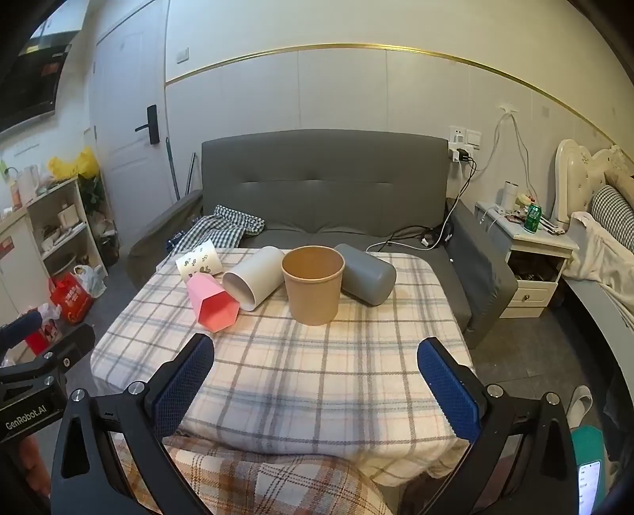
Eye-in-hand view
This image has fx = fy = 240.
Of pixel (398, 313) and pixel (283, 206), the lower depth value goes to pixel (398, 313).
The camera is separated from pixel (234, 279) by 34.4 cm.
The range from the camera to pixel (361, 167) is 92.7 cm.
